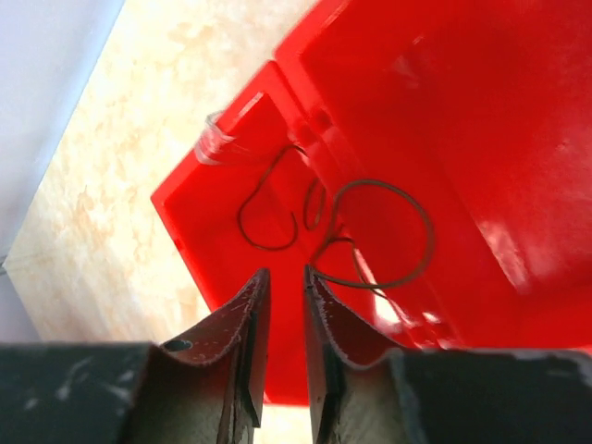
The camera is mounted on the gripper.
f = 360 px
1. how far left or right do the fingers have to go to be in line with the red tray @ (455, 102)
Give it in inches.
Right 3.3 in
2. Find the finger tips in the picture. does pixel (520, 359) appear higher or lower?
Lower
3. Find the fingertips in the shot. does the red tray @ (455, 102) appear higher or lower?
Higher
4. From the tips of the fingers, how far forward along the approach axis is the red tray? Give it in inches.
~3.1 in
